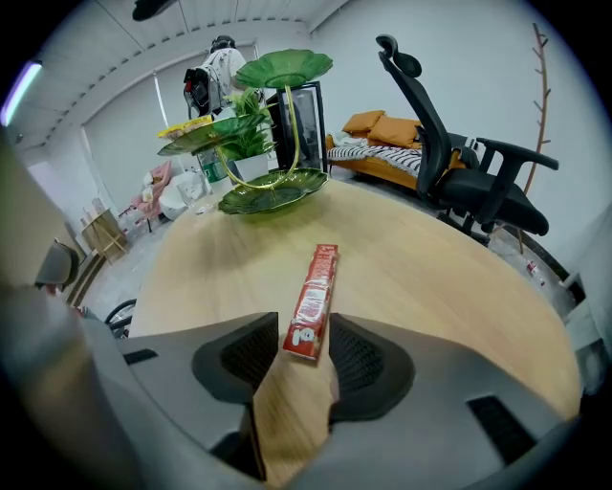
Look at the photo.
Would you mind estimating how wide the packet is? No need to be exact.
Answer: Measured across, the packet comes to 3 cm.
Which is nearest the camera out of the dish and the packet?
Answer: Looking at the dish and the packet, the camera sits closer to the packet.
